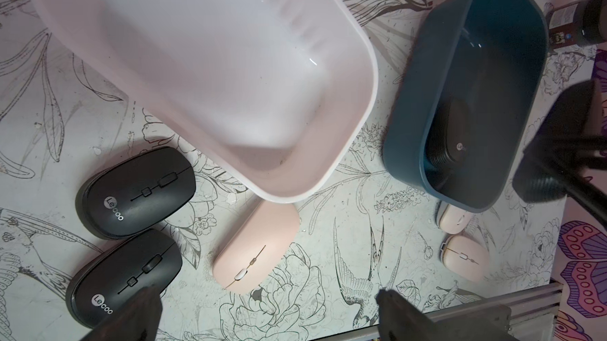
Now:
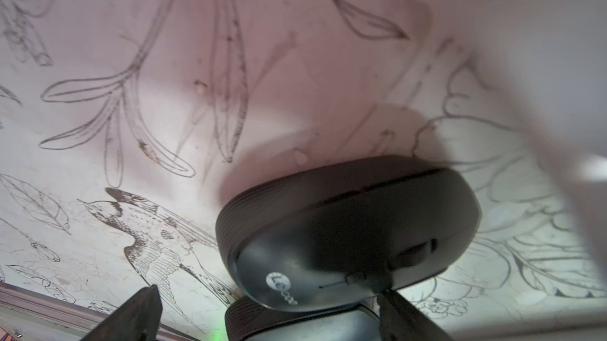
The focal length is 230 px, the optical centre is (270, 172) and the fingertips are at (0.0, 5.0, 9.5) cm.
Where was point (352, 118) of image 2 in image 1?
[114, 129]
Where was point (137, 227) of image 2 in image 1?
out of view
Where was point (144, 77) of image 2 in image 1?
[2, 124]
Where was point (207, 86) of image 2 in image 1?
[41, 124]
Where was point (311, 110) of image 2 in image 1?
[95, 129]
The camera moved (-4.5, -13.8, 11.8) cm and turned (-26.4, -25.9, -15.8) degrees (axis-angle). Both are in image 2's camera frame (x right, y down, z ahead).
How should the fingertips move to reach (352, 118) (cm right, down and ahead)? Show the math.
Match in image 1: (114, 129)
Lens distortion: small
Without the rotation = (114, 129) rotated by (26.4, 25.9, 15.8) degrees = (250, -13)
Parallax in y = -13 - 118 = -131 px
Pixels from centre = -13 - 172 = -185 px
Depth = (focal length * move down - pixels from centre * move ahead) / parallax = (230 * (-13.8) - (-185) * 11.8) / (-131) = (-3174 - (-2183)) / (-131) = -991 / (-131) = 7.6 cm
Right of the camera = (x - centre x) * depth / focal length = (352 - 270) * 7.6 / 230 = 2.7 cm
Down from the camera = (y - centre y) * depth / focal length = (118 - 172) * 7.6 / 230 = -1.8 cm
Offset = (right, down, depth) - fingertips = (2.7, -1.8, 7.6) - (0.0, 5.0, 9.5) = (2.7, -6.8, -1.9) cm
Would closing now pinch that exact spot? no
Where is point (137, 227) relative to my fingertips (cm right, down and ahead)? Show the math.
Match in image 1: out of view, so can't triangulate
Depth ≈ 13.8 cm
Right of the camera ≈ -8.0 cm
Down from the camera ≈ 3.1 cm
Offset = (right, down, depth) - fingertips = (-8.0, 3.1, 13.8) - (0.0, 5.0, 9.5) = (-8.0, -1.9, 4.3) cm
Would closing now pinch that exact spot? no
